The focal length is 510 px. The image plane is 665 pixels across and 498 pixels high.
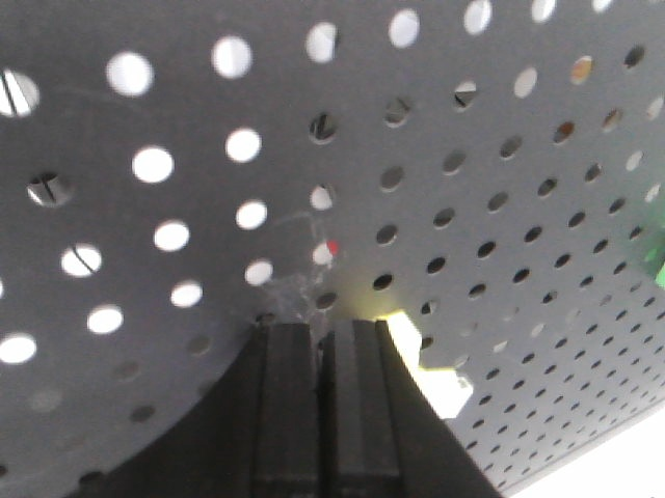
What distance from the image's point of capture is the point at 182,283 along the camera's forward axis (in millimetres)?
117

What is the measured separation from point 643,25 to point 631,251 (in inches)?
3.44

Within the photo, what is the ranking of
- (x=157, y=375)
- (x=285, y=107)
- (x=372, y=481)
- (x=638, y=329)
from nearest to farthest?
(x=372, y=481) → (x=285, y=107) → (x=157, y=375) → (x=638, y=329)

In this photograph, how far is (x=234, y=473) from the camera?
0.068m

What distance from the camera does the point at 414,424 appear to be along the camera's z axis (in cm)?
7.9

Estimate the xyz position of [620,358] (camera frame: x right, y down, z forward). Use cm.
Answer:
(13.9, 6.0, 23.6)

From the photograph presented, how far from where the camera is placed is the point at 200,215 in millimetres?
110

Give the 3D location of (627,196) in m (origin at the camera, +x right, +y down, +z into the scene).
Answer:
(0.097, -0.010, 0.161)

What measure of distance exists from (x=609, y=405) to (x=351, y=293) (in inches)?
7.96

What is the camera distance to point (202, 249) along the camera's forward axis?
115mm

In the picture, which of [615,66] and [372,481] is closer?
[372,481]

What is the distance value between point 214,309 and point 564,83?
102 millimetres

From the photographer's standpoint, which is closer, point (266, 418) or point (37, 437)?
point (266, 418)

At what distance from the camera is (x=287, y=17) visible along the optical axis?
0.096 meters

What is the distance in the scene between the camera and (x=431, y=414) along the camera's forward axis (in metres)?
0.083

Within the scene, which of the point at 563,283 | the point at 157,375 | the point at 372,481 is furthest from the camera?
the point at 563,283

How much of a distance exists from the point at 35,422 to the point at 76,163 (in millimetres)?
66

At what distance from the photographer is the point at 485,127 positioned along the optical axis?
126 mm

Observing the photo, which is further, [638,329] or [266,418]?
[638,329]

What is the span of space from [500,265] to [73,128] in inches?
4.79

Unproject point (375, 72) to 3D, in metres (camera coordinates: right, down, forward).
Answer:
(0.012, -0.033, 0.109)

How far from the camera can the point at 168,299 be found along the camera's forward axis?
118 millimetres

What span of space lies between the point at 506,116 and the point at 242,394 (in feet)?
0.299
